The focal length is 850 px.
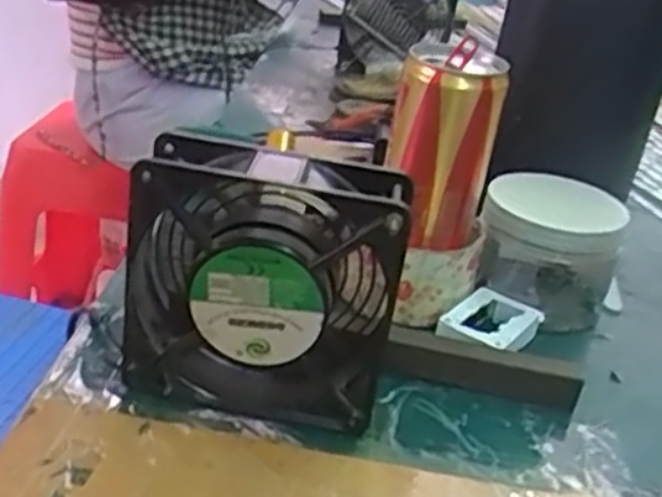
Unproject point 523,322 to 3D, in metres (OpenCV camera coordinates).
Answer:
(0.108, 0.041, 0.486)

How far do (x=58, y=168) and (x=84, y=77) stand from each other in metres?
0.206

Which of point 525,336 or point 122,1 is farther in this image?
point 122,1

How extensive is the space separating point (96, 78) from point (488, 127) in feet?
2.958

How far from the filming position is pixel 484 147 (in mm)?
469

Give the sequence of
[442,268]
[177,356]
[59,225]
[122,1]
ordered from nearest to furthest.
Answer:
[177,356] < [442,268] < [122,1] < [59,225]

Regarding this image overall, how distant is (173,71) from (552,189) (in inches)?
32.30

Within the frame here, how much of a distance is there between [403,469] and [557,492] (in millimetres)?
68

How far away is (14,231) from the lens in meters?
1.493

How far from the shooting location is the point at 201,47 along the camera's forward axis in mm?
1240

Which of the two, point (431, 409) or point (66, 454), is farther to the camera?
point (431, 409)

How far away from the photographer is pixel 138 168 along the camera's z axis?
0.359 m

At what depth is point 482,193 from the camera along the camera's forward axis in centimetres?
50.8

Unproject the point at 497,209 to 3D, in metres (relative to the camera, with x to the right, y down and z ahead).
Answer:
(0.096, -0.023, 0.500)

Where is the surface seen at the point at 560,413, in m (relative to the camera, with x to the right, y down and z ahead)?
(0.115, 0.083, 0.436)

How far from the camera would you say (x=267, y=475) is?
36.8 centimetres

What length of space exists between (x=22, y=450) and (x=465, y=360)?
219mm

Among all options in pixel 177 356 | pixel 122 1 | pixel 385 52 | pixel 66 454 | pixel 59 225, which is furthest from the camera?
pixel 59 225

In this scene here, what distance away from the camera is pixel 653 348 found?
1.645 feet

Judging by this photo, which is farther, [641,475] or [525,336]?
[525,336]

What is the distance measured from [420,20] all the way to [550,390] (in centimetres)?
59.1

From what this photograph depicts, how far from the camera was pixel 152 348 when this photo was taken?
401 millimetres

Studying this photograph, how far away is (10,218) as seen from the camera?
1.479 metres
